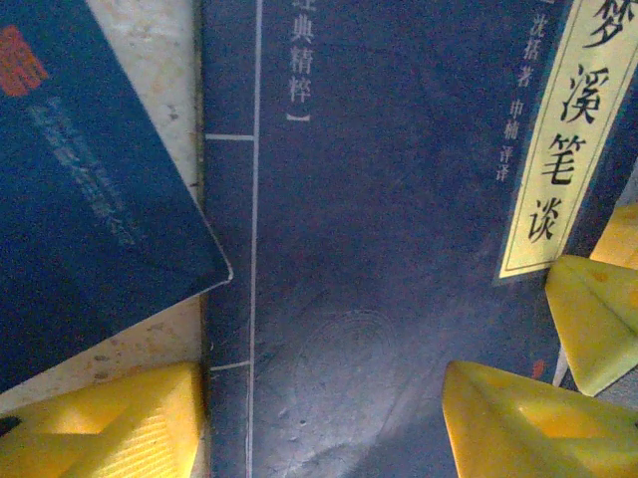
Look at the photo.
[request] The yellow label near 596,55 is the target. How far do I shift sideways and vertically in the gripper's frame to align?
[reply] right: 0.070m, up: 0.070m
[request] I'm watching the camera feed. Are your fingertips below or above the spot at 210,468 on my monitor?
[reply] above
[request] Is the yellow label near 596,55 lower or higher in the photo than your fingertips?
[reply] higher
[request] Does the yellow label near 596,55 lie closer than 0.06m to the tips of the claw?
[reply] no
